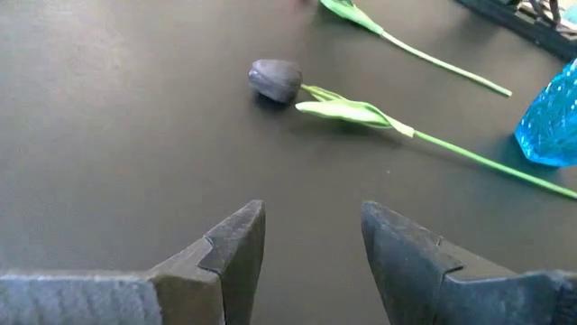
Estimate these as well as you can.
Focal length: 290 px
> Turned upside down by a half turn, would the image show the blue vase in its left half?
yes
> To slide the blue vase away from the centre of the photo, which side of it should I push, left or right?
left
